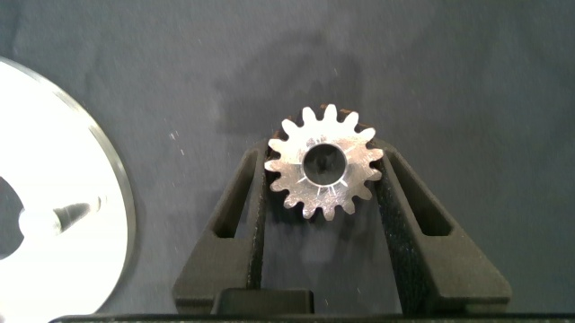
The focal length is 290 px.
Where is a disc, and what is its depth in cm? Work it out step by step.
Position in the image: (63, 171)
Endpoints: (14, 190), (130, 190)
Span in pixels = 130 − 14 = 116 px
True span ≈ 4.9 cm
Distance = focal length × true span ÷ span in pixels = 290 × 4.9 ÷ 116 = 12.2 cm
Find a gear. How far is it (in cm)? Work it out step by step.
Position in the image: (322, 164)
Endpoints: (318, 208), (330, 104)
Span in pixels = √((330 − 318)² + (208 − 104)²) = 105 px
True span ≈ 3.9 cm
Distance = focal length × true span ÷ span in pixels = 290 × 3.9 ÷ 105 = 10.8 cm
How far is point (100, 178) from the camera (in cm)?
12.4
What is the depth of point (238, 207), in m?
0.09
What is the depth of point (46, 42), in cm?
12.1
